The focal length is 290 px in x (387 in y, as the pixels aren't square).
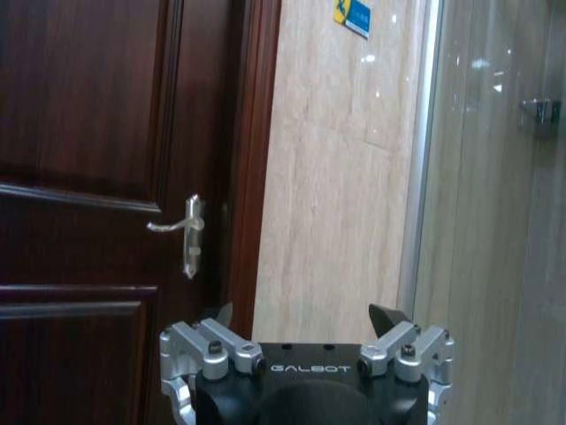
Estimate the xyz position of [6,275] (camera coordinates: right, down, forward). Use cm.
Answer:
(-50.0, 7.7, 51.0)

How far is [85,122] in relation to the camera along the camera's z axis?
55.7 cm

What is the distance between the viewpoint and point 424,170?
0.857m

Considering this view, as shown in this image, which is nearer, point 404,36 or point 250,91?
point 250,91

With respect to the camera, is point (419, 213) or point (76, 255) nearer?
point (76, 255)

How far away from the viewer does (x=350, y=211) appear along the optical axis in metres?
0.762

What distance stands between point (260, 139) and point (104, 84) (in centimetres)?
31.8

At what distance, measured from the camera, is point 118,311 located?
59.2 cm

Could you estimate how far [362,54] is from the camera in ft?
2.518

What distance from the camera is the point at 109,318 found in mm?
585

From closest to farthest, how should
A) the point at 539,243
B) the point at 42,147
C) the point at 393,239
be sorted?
the point at 42,147
the point at 393,239
the point at 539,243

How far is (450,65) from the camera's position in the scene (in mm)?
890

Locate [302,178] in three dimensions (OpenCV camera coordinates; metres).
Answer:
(0.032, -0.070, 0.689)

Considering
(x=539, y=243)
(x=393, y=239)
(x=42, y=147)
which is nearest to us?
(x=42, y=147)

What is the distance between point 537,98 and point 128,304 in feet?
5.143

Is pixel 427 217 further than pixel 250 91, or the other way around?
pixel 427 217

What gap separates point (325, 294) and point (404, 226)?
31.1cm

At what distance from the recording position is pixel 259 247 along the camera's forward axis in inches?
25.25

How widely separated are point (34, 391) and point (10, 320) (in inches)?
4.33

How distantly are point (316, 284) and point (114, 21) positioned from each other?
607 mm

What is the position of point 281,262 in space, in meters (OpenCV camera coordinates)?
(-0.016, 0.078, 0.668)

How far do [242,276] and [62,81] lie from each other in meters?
0.440

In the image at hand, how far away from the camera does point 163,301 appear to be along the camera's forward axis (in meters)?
0.629
